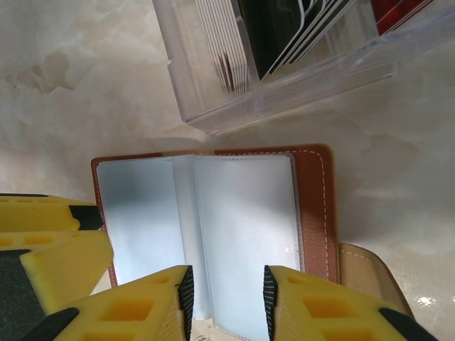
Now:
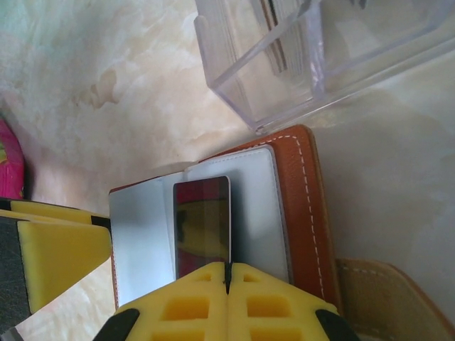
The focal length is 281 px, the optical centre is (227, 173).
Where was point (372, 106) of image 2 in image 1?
[318, 112]
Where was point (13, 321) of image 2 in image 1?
moved
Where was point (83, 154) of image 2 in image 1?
[33, 140]
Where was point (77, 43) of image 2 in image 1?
[0, 13]
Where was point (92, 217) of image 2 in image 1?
[71, 207]
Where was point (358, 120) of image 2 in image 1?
[309, 122]
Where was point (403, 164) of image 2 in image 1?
[339, 154]
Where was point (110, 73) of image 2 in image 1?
[59, 56]
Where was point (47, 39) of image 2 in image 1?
out of view
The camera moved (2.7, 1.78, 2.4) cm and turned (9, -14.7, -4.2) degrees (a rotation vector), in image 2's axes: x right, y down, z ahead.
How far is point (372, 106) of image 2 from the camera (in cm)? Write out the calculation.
Match in image 1: (318, 112)
Lens distortion: small
Corrected for the turn = (318, 112) rotated by (-9, 14.7, 4.2) degrees = (407, 163)
Shift in y = 163 − 106 = 57 px
Pixels from centre = 163 − 173 = -10 px
Depth = (focal length × move down − pixels from centre × move ahead) ÷ shift = (281 × 1.78 − (-10) × 2.4) ÷ 57 = (500.18 − (-24)) ÷ 57 = 524.18 ÷ 57 = 9.2 cm
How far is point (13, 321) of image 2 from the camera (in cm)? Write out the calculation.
Match in image 1: it moved, so can't triangulate
Depth by eye ≈ 10.2 cm
